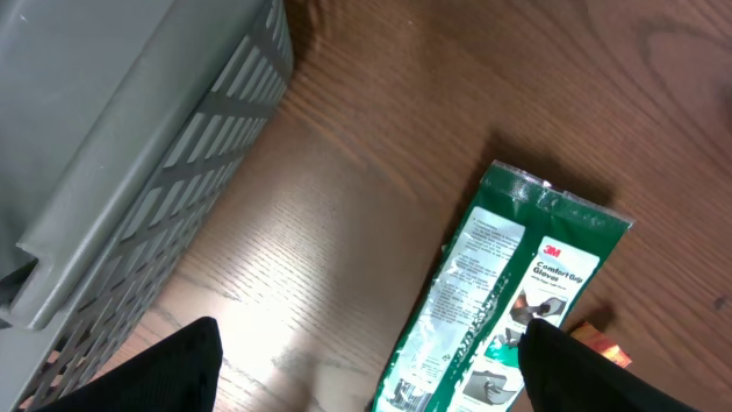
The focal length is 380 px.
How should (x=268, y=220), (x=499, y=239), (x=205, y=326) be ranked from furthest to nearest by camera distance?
(x=268, y=220) → (x=499, y=239) → (x=205, y=326)

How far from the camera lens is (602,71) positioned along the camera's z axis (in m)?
0.356

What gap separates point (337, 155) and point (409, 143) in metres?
0.070

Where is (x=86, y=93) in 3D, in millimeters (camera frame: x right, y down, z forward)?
(-267, -107, 358)

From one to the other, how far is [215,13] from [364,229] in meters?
0.262

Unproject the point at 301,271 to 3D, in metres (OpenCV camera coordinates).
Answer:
(-0.065, 0.066, 0.383)

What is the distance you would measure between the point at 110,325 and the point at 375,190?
236mm

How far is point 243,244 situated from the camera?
0.379 meters

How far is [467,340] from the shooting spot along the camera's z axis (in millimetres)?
367

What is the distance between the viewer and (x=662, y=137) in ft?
1.198

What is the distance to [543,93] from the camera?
14.11 inches

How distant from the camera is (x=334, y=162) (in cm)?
36.7

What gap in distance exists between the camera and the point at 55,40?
35.0 cm

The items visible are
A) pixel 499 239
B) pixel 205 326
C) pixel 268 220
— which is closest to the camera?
pixel 205 326

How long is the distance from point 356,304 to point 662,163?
337 mm

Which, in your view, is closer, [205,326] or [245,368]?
[205,326]

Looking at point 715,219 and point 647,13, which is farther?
point 715,219

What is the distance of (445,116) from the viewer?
1.185 ft

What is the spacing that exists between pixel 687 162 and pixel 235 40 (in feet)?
1.416

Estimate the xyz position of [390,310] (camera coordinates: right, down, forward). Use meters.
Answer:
(0.026, 0.107, 0.389)

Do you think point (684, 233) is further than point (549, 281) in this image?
Yes

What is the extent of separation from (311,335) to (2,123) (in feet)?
1.191

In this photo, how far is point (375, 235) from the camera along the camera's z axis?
378mm
